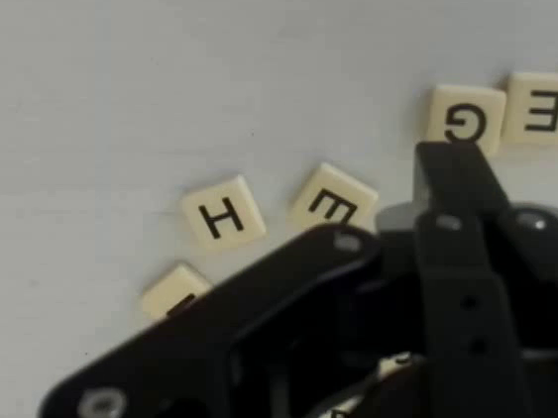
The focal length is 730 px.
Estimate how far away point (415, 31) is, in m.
0.180
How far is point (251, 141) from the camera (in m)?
0.192
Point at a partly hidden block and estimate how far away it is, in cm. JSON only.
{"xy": [337, 199], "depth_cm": 19.4}
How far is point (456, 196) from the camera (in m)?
0.140
